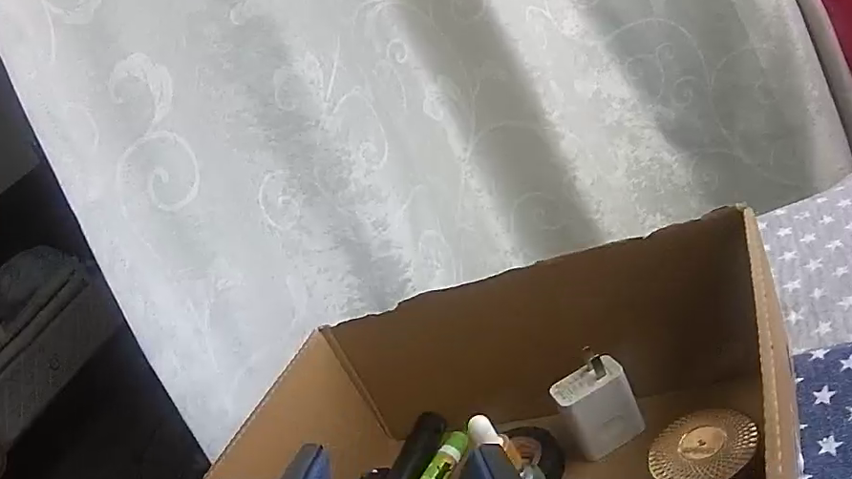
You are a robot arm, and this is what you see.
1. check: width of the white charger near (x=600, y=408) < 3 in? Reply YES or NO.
YES
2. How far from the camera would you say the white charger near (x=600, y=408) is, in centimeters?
Around 39.1 cm.
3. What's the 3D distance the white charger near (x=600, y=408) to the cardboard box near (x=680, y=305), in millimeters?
Roughly 81 mm in a straight line.
